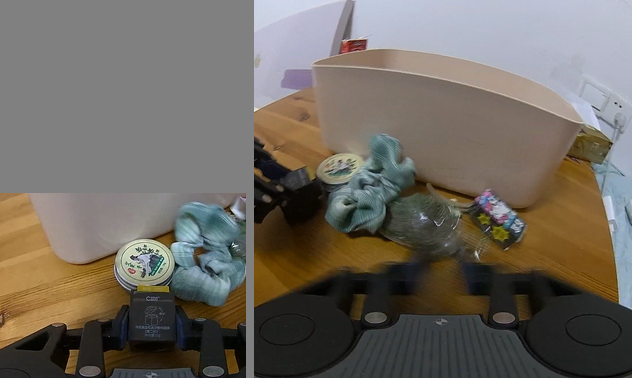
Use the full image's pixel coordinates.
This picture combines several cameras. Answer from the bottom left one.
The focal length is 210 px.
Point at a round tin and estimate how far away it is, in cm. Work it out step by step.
Pixel: (144, 265)
Edges: (113, 268), (173, 258)
Size in the image = sqrt((173 - 113)^2 + (268 - 258)^2) = 61 px
Real size: about 5.3 cm
Distance from the camera = focal length * real size / size in the image = 210 * 5.3 / 61 = 18.2 cm
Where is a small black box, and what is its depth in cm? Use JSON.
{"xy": [152, 320], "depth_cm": 13.0}
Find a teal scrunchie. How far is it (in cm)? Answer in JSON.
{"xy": [204, 258], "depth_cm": 18.2}
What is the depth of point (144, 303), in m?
0.138
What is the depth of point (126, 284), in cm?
17.4
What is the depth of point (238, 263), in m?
0.182
